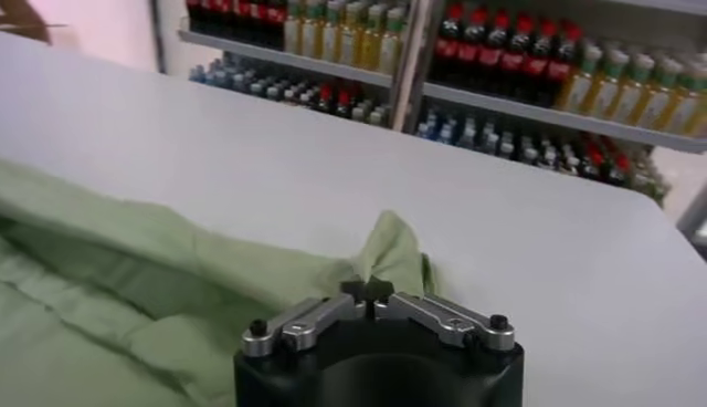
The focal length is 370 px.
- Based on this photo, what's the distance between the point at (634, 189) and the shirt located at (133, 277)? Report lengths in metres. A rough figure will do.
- 1.44 metres.
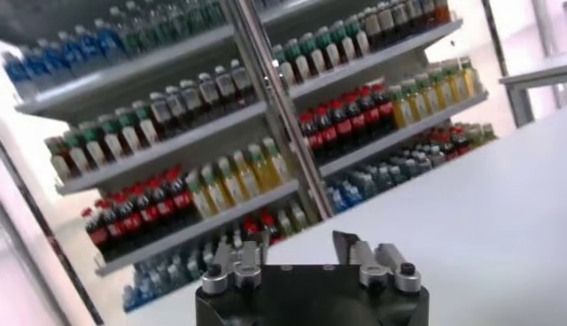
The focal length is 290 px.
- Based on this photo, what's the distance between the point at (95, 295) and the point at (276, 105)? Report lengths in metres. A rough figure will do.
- 1.61 metres.
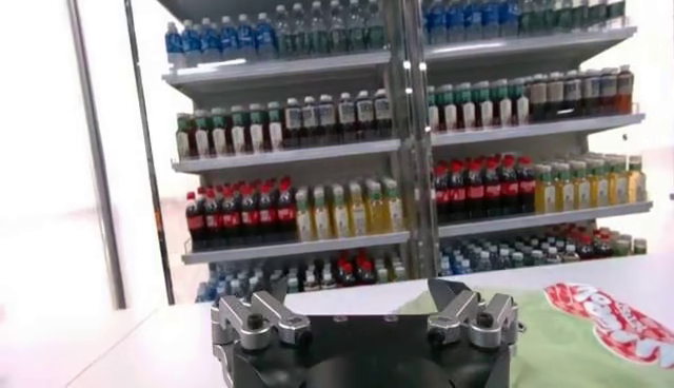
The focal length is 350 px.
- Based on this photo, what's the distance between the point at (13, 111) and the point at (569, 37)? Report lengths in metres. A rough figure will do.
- 2.69 metres.
